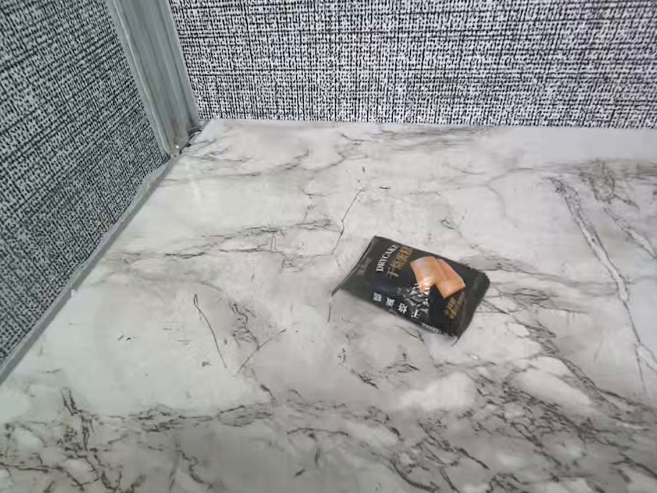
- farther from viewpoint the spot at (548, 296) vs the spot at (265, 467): spot at (548, 296)
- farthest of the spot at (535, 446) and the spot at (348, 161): spot at (348, 161)
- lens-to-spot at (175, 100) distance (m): 0.436
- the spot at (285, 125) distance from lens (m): 0.407
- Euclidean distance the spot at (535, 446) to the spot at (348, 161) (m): 0.248
